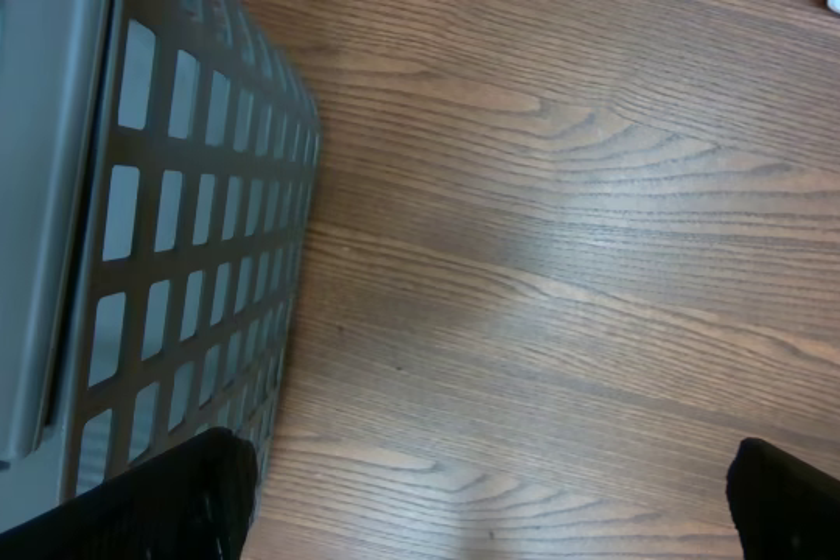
The forward distance from the fingertips along the approach axis to the grey lattice basket at [203, 137] is 0.103 meters.
For the fingers to line up with the grey lattice basket at [203, 137], the hand should shift 0.096 meters left.
In the camera picture, the jaws need to travel toward the grey lattice basket at [203, 137] by going up.
